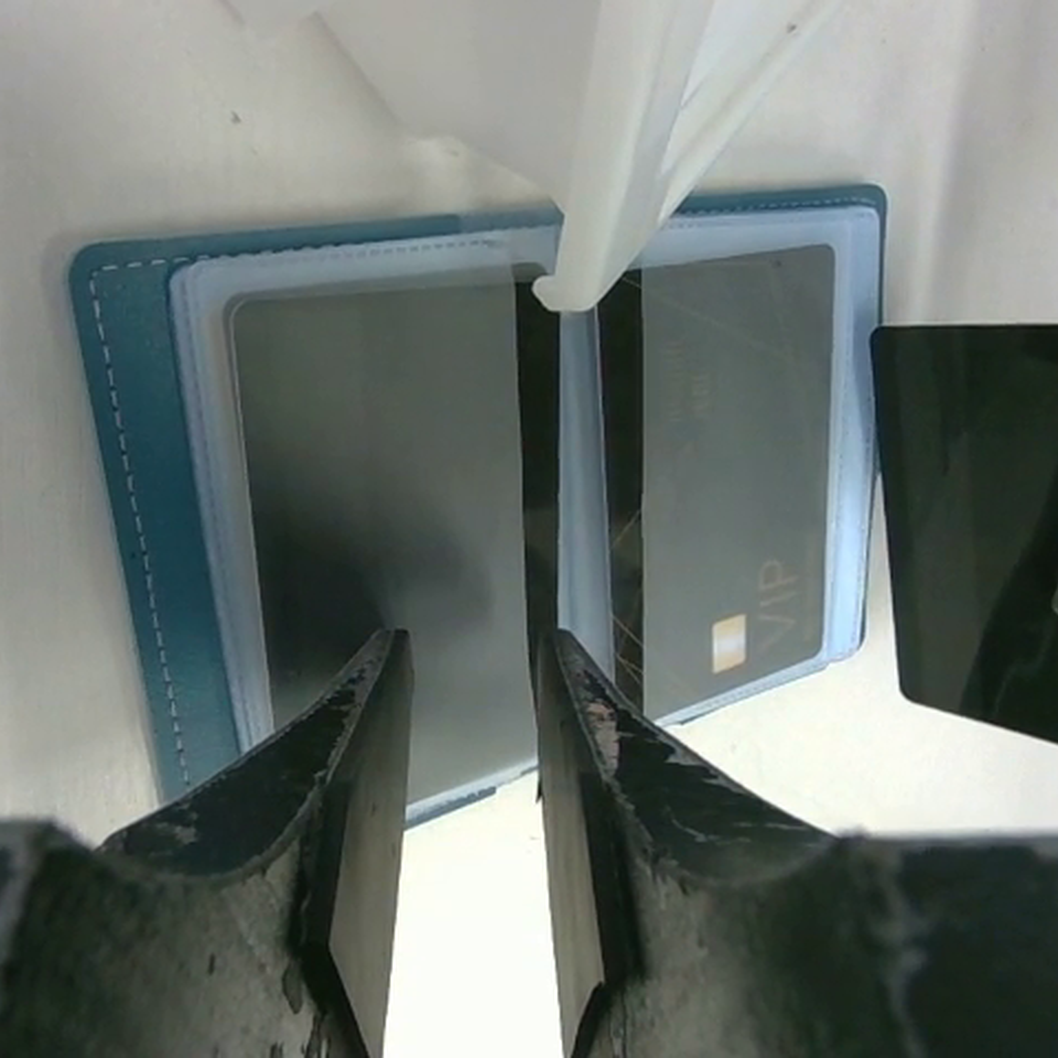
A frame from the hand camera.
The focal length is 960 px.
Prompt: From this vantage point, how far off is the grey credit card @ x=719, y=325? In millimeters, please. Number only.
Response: 169

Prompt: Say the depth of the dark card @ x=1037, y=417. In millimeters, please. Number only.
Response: 164

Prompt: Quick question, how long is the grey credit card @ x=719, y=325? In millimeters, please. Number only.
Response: 85

